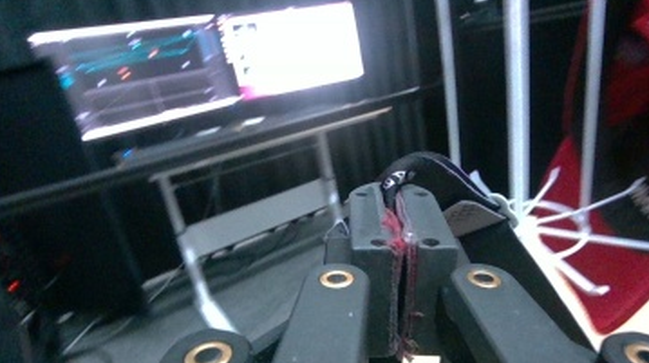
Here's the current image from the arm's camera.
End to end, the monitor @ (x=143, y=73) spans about 1.9 feet.
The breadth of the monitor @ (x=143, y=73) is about 1.2 feet.
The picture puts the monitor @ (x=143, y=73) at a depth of 4.7 feet.
